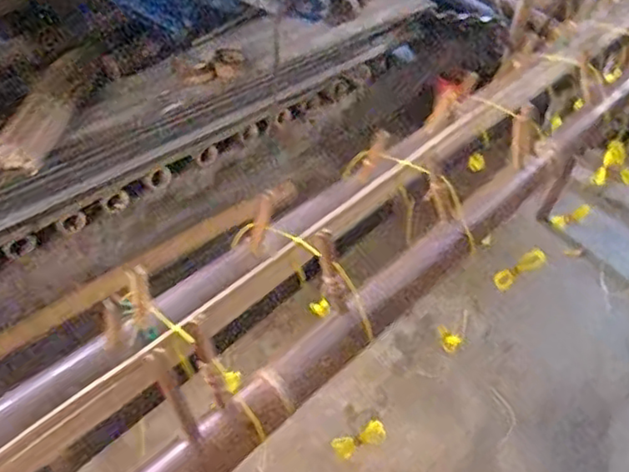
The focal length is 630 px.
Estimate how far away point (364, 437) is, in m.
0.707
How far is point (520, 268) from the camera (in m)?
0.907
